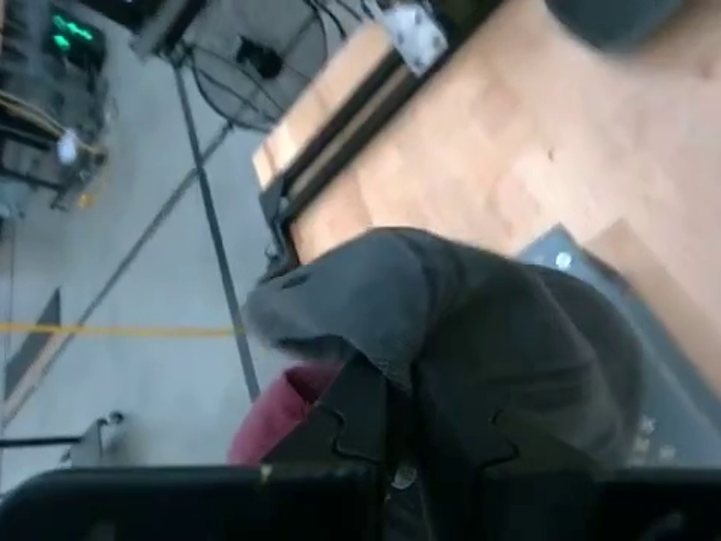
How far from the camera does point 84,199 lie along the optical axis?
4.004m

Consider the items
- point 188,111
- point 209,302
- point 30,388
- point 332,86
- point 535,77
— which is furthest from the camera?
point 30,388

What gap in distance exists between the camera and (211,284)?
248.1cm

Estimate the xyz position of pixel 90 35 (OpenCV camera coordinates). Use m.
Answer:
(-2.403, -2.093, 4.241)

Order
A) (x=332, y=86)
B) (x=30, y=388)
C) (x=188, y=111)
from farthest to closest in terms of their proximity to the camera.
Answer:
(x=30, y=388) > (x=188, y=111) > (x=332, y=86)

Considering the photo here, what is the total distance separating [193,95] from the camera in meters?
3.039

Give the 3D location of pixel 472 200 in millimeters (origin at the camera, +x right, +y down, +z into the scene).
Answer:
(117, -73, 516)

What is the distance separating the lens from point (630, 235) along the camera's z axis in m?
0.408

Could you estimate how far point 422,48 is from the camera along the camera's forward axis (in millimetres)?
578

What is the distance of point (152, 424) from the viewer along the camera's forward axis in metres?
2.646

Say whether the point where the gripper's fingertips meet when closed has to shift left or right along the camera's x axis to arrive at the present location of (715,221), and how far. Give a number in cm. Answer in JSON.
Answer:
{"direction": "right", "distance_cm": 26.0}

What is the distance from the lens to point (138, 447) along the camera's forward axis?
2.701 metres

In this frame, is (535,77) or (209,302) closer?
(535,77)

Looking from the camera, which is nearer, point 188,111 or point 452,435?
point 452,435

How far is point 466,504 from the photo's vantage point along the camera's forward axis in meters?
0.063

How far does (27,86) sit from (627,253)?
476.6cm

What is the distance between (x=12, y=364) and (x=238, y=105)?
4.049 meters

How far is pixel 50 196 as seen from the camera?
451.6 centimetres

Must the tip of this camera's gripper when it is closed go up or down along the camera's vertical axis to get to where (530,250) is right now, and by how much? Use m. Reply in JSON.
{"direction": "up", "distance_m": 0.033}

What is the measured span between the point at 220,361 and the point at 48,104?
306.6cm

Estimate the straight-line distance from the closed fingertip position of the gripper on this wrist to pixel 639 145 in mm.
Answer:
403

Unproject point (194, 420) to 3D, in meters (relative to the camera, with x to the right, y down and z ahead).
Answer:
(-0.828, 0.745, 2.386)

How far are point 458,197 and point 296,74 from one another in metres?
1.665

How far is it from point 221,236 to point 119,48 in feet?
9.161

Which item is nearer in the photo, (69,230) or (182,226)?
(182,226)

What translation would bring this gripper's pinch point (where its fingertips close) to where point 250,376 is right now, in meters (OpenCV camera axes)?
(-0.500, 0.451, 2.037)

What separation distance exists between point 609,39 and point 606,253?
19.0 centimetres
